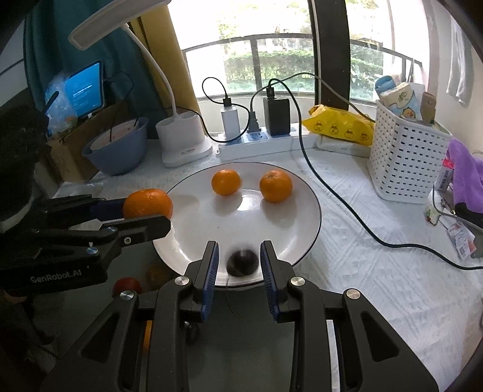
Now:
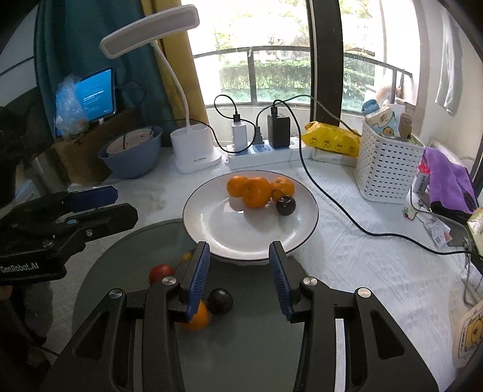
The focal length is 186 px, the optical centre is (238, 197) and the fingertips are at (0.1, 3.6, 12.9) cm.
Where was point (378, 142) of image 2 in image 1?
[398, 126]
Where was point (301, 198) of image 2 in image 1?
[300, 196]
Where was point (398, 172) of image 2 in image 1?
[421, 165]
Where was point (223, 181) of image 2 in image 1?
[209, 175]
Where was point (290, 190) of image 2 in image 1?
[286, 186]
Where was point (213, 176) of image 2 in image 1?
[198, 169]
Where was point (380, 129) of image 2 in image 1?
[399, 110]
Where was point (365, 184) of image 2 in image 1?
[381, 179]
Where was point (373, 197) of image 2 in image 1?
[391, 195]
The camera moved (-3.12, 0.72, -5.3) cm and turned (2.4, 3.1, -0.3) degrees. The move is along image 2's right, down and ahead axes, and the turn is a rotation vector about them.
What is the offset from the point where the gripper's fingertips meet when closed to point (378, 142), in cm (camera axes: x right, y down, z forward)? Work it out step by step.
In image 1: (398, 126)
Lens distortion: too large to triangulate
Estimated depth ≈ 20.3 cm
Right of the camera ≈ 20.1 cm
Down from the camera ≈ -8.0 cm
From the fingertips = (right, down, depth) − fingertips = (20.1, -8.0, 20.3) − (0.1, 3.6, 12.9) = (20.0, -11.6, 7.4) cm
Between the fingers? no
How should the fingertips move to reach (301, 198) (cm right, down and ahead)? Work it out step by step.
In image 1: (300, 196)
Lens distortion: small
With the camera's turn undone = (300, 196) rotated by (-2.4, -3.1, 0.3) degrees = (289, 204)
Disparity in x = 289 − 301 = -12 px
Pixels from centre = 289 − 238 = 51 px
Depth = (focal length × move right − pixels from centre × move ahead) ÷ disparity = (186 × (-3.12) − 51 × (-5.3)) ÷ (-12) = (-580.32 − (-270.3)) ÷ (-12) = -310.02 ÷ (-12) = 25.8 cm
Right of the camera ≈ 9.1 cm
Down from the camera ≈ 0.2 cm
From the fingertips = (right, down, depth) − fingertips = (9.1, 0.2, 25.8) − (0.1, 3.6, 12.9) = (9.0, -3.4, 12.9) cm
Between the fingers? no
